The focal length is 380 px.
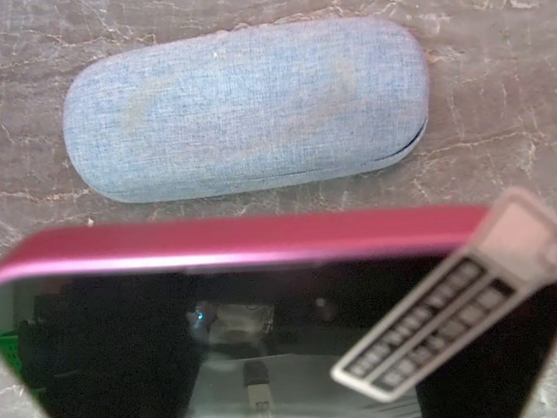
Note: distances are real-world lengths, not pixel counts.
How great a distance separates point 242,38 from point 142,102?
0.050 metres

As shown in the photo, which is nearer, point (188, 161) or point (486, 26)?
point (188, 161)

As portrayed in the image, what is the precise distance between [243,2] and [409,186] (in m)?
0.130

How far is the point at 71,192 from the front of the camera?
8.12 inches

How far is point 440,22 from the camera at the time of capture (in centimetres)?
19.8

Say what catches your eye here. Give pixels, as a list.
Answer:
- phone (229, 246)
- grey glasses case (247, 111)

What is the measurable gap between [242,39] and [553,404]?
0.191 metres

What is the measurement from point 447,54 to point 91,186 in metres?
0.182

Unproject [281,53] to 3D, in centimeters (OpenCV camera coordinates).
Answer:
(0.2, -5.9, 16.6)

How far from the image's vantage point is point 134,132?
173 millimetres

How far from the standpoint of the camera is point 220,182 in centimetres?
17.5

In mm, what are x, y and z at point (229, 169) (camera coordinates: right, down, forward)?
(-21, -15, 169)

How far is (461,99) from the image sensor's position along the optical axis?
0.609 feet

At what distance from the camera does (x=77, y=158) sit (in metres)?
0.182

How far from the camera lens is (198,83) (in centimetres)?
17.1

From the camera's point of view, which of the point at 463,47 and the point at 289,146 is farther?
the point at 463,47

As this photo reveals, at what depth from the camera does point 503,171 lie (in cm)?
17.3

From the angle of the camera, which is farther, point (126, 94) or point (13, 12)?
point (13, 12)
